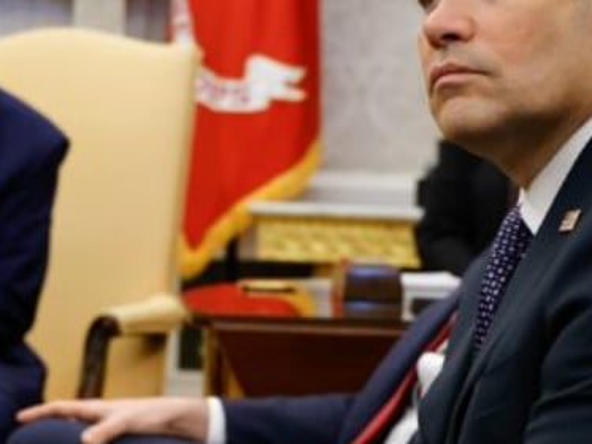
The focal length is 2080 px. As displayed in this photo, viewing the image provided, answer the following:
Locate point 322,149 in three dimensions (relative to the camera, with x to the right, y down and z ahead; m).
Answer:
(0.08, -0.21, 5.98)

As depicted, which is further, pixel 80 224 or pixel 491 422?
pixel 80 224

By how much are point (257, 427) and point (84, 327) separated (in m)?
1.16

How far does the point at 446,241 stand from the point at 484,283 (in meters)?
2.63

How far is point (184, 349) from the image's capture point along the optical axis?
596cm

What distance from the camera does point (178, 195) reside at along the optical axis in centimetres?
403

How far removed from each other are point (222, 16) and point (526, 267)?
4.01 meters

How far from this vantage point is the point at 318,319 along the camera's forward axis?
3422 millimetres

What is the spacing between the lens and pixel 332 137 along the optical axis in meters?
5.98

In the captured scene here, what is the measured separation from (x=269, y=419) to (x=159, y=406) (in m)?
0.16

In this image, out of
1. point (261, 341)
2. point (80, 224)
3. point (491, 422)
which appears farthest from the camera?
point (80, 224)

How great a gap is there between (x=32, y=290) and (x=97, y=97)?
0.60 meters

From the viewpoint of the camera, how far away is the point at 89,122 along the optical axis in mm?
4082

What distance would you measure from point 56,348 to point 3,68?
57 cm

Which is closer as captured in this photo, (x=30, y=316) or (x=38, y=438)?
(x=38, y=438)

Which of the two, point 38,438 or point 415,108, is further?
point 415,108

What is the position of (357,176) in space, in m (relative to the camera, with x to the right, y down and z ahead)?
(0.18, -0.13, 5.92)

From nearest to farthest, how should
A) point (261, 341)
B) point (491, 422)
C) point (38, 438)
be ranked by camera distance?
point (491, 422) → point (38, 438) → point (261, 341)

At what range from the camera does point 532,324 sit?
1592 mm

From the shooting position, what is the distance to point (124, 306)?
150 inches

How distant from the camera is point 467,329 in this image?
1879 mm

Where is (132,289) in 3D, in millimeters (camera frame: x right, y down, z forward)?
(-313, 129, 3975)

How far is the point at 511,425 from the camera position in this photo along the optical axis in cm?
162
